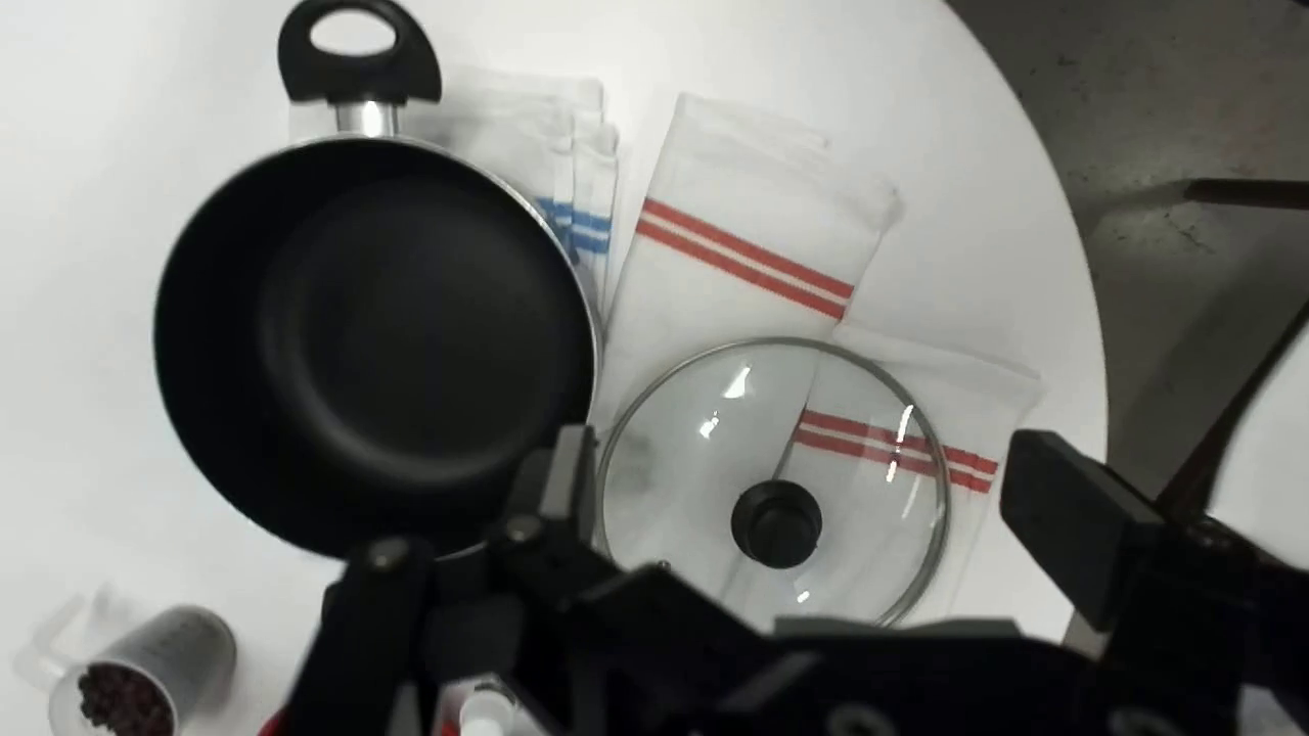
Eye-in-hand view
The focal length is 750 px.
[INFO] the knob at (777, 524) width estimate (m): 0.060
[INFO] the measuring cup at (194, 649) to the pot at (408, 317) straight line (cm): 27.8
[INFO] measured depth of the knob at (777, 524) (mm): 474
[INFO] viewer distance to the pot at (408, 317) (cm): 49.8
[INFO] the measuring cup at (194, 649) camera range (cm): 52.1
